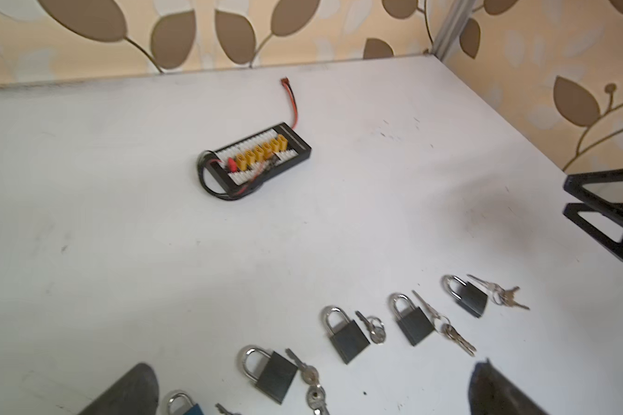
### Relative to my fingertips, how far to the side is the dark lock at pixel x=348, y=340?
0.04 metres to the right

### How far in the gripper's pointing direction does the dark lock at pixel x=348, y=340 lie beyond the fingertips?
around 0.16 metres

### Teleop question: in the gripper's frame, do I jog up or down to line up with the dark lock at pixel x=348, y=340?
down

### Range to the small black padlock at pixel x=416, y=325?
around 0.34 metres

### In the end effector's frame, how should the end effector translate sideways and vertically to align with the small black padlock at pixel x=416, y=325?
0.11 metres to the right and 0.17 metres down

